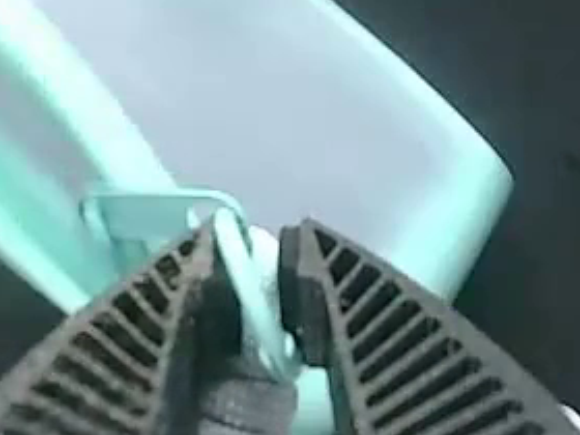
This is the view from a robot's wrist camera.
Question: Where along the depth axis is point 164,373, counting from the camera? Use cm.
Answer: 10.0 cm

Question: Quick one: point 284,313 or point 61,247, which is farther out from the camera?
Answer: Point 61,247

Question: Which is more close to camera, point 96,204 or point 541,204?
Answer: Point 96,204

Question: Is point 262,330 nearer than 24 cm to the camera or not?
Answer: Yes

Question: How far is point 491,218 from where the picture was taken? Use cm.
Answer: 31.8 cm

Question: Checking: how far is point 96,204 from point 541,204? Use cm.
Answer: 21.5 cm

